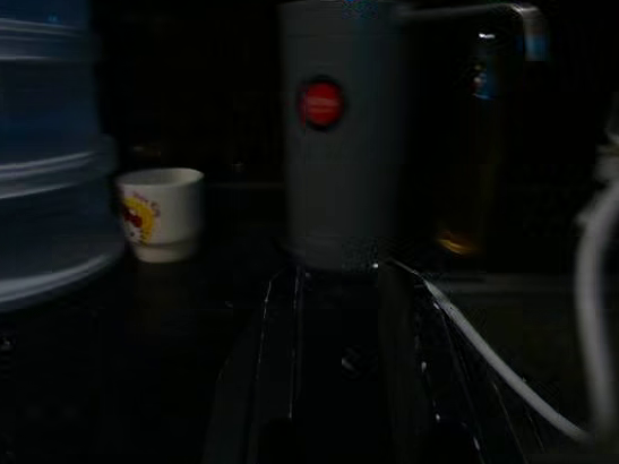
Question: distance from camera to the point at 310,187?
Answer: Roughly 41.8cm.

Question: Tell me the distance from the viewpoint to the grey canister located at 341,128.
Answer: Approximately 38.5cm.

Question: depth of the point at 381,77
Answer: Depth: 37.1cm.

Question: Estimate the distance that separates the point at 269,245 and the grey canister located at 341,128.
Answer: approx 17.1cm

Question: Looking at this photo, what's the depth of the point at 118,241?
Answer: Approximately 46.3cm.

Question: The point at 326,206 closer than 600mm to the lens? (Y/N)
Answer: Y.

